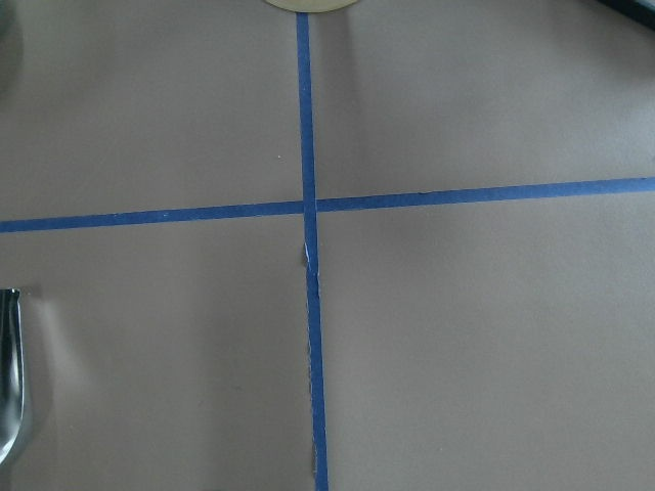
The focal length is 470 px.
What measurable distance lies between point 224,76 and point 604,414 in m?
0.39

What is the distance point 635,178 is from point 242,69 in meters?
0.32

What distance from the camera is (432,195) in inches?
14.31

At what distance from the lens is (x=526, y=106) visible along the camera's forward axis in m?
0.36

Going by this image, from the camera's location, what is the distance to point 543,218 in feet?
1.16

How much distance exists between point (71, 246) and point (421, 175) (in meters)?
0.29

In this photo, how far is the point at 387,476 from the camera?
351 millimetres

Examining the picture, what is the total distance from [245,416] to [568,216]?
28.8 cm

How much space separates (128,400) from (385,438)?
0.669 feet

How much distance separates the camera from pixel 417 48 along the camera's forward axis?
374 mm

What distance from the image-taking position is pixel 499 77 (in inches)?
14.37

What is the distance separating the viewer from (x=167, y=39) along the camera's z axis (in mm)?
397

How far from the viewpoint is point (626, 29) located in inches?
14.07

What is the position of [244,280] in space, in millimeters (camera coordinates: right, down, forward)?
(-67, 29, 374)

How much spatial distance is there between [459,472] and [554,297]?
0.479ft

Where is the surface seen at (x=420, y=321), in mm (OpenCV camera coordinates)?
(69, 59, 357)

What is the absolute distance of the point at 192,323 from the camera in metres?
0.38

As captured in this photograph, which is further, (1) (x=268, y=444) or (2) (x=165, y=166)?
(2) (x=165, y=166)

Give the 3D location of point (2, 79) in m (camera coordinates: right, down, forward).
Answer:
(-0.284, -0.144, 0.410)
